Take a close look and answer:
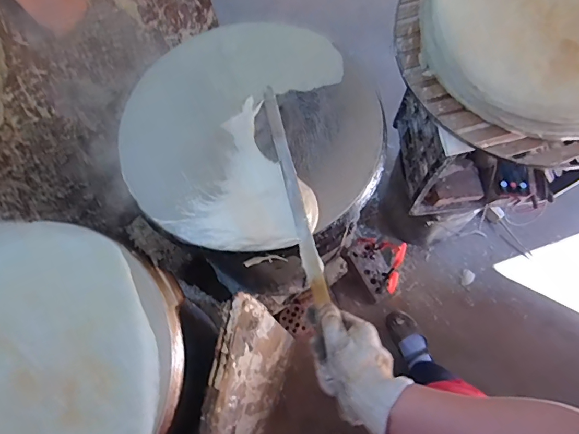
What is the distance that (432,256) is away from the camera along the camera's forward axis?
4.750 ft

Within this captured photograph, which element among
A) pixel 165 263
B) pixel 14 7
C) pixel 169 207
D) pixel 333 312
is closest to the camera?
pixel 333 312

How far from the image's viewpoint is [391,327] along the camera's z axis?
49.59 inches

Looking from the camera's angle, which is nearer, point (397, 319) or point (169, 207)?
point (169, 207)

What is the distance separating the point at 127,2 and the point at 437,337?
127.9 cm

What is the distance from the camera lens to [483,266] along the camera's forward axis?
1.436 meters

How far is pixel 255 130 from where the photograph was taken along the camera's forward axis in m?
0.607

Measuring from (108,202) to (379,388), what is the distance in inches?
31.34

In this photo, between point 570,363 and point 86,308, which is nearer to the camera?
point 86,308

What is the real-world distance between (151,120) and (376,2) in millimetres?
1622

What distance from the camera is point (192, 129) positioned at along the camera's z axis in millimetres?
604

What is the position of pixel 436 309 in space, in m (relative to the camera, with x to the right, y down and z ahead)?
(0.490, 0.310, 1.394)

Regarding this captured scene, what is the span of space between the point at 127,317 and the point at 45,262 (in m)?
0.143

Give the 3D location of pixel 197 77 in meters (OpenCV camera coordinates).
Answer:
(-0.142, -0.213, 0.641)

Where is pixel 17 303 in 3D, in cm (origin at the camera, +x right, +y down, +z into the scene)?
(-34.8, 11.1, 53.3)

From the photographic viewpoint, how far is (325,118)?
1.998ft

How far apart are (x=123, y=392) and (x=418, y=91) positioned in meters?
0.613

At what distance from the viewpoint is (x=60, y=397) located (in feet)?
1.613

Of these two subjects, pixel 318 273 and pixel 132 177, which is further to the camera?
pixel 132 177

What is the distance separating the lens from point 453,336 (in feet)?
4.483

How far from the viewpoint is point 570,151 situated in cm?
63.8

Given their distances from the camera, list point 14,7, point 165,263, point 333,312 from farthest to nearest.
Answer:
point 165,263 > point 14,7 > point 333,312

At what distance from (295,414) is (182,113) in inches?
40.85
